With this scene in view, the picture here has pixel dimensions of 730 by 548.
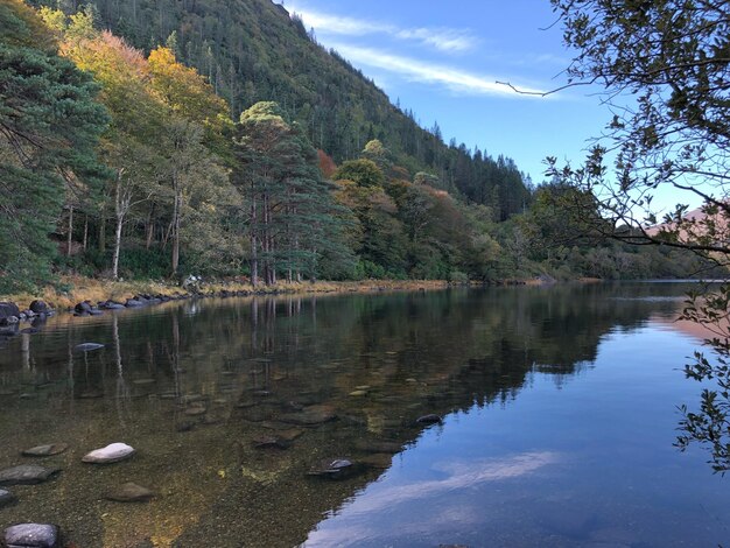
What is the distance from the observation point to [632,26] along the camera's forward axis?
3182mm

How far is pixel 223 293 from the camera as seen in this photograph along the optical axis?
35.1 meters

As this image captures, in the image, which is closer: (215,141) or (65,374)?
(65,374)

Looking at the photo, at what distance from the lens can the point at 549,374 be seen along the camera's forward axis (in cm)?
998

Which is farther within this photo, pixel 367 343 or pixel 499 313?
pixel 499 313

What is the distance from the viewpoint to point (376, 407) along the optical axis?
7.33 meters

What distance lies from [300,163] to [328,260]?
466 inches

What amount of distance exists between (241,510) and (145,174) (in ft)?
96.3

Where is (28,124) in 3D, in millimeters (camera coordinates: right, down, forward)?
(-8304, -3699, 11789)

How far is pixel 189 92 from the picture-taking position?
4072cm

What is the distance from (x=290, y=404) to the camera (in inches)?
292

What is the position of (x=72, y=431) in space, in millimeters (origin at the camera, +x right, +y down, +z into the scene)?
(-3698, 2001, 6047)

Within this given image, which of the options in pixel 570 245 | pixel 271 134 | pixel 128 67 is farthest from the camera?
pixel 271 134

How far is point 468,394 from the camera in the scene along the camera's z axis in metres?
8.27

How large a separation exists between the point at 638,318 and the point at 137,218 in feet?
101

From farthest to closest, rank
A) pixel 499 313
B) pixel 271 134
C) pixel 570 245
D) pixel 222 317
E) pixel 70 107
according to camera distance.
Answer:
pixel 271 134
pixel 499 313
pixel 222 317
pixel 70 107
pixel 570 245

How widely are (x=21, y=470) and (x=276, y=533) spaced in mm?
2944

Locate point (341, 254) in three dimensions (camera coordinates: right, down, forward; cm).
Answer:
(-237, -190, 4725)

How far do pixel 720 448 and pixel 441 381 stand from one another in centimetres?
618

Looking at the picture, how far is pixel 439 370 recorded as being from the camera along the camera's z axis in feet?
33.3

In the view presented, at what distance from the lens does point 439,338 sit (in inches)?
583

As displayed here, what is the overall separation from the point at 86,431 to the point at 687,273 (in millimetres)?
6681

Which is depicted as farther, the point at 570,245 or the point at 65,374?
the point at 65,374
